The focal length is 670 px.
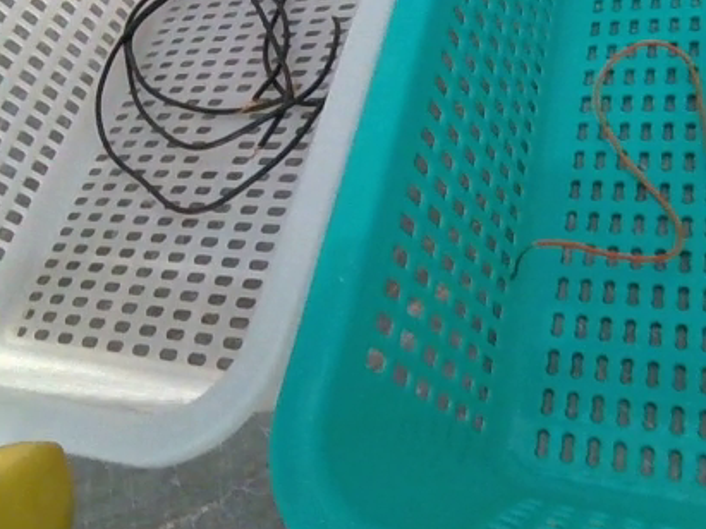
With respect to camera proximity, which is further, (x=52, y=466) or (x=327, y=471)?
(x=327, y=471)

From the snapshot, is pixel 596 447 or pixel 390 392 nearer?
pixel 390 392

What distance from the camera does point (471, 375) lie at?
0.232 metres

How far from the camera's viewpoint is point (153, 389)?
303 mm

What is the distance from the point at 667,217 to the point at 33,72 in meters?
0.338

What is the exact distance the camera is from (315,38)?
14.58 inches

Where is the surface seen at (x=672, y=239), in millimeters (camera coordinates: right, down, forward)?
(125, -10, 252)

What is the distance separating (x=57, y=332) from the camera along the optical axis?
13.59 inches

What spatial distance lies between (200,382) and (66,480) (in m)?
0.206

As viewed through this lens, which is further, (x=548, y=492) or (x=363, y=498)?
(x=548, y=492)

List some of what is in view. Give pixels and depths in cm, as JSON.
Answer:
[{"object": "teal basket", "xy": [418, 385], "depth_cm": 20.4}]

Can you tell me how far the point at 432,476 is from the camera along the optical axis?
0.200 metres

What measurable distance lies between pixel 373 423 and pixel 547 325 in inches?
4.12

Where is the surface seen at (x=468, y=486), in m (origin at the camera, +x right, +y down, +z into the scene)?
(0.036, 0.070, 0.213)

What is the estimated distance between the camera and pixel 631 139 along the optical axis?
0.906 ft

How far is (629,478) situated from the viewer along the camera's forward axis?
22.5 cm

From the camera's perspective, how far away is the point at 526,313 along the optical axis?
260 millimetres

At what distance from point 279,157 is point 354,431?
0.639 ft
